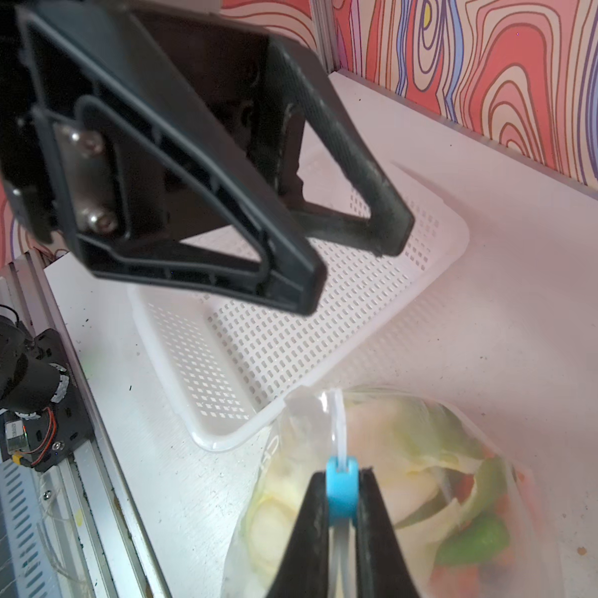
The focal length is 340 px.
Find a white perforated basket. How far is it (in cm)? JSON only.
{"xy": [230, 352], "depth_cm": 45.1}
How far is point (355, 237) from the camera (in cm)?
12.2
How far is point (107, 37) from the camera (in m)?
0.073
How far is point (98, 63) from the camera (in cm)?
6.9
